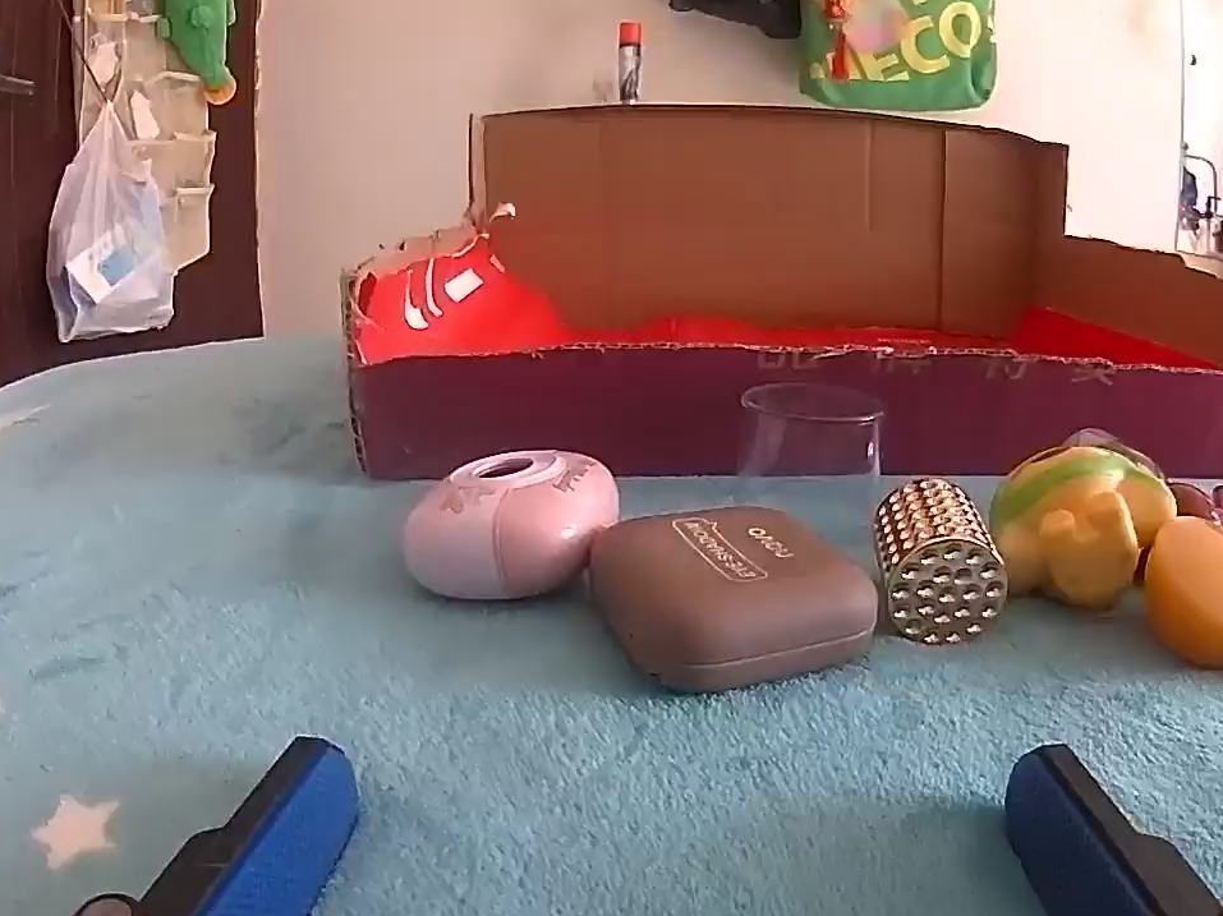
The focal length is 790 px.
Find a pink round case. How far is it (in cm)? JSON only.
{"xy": [509, 526], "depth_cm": 15.6}
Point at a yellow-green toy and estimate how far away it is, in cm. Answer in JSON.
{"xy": [1077, 515], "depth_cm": 15.2}
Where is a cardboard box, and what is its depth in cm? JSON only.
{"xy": [708, 256], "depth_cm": 45.4}
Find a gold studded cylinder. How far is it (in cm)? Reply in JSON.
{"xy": [942, 567], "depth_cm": 14.8}
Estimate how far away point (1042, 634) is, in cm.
15.4
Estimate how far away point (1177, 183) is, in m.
1.189
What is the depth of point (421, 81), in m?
1.160
